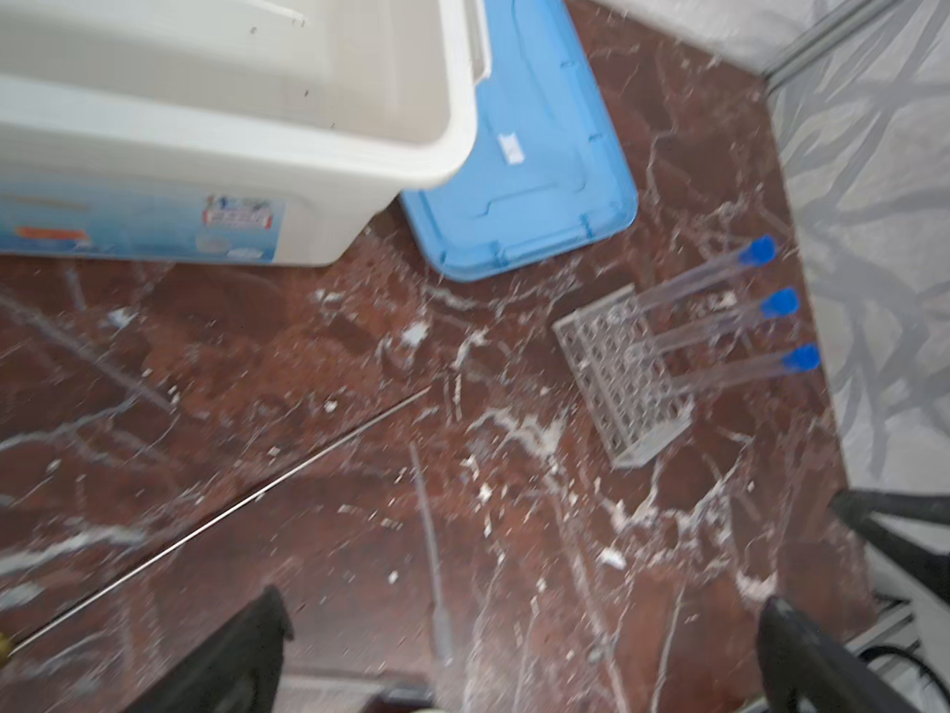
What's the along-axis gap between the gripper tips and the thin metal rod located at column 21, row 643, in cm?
Approx. 9.0 cm

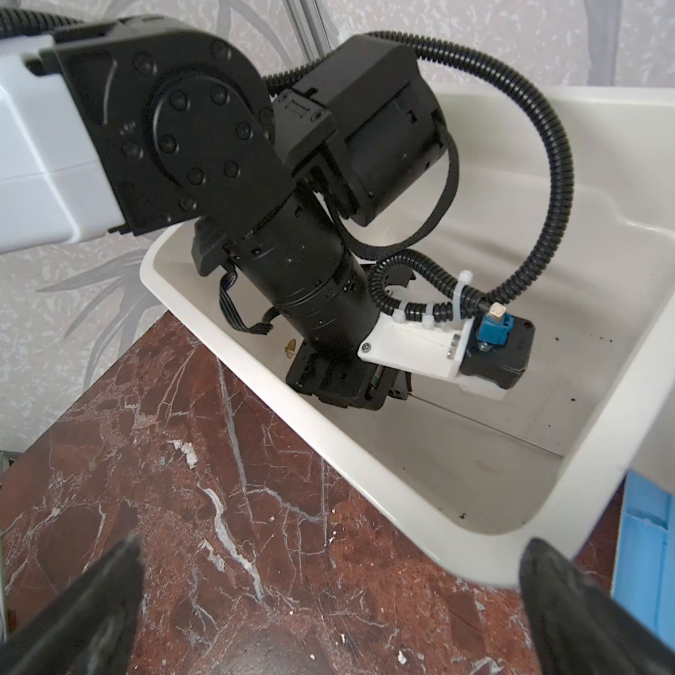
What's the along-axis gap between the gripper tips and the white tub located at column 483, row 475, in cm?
Approx. 15.3 cm

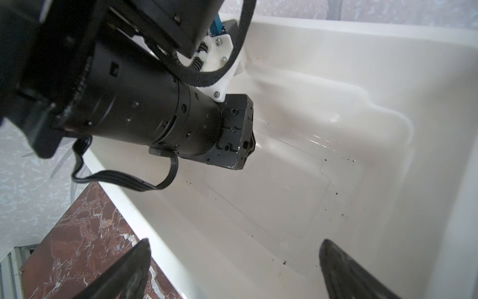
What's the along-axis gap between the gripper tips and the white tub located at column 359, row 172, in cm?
Approx. 14.2 cm

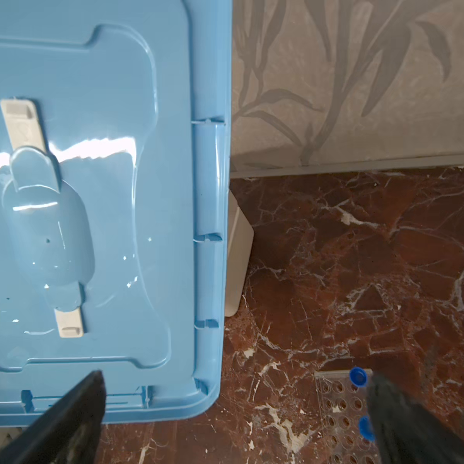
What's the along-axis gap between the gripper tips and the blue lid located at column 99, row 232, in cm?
Approx. 10.1 cm

